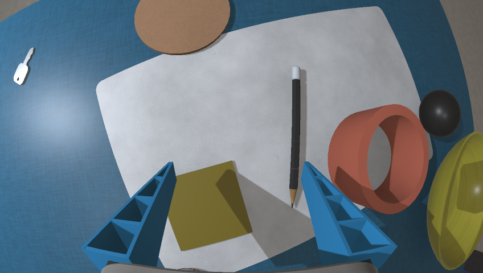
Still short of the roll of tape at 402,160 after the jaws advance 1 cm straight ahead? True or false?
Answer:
true
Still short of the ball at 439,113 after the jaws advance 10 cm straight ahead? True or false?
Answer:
false
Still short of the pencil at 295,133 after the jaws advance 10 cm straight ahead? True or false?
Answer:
false
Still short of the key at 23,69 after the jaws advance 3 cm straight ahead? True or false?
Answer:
true
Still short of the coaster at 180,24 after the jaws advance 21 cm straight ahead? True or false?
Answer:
false
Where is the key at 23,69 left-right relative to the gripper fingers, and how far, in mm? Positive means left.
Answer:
239
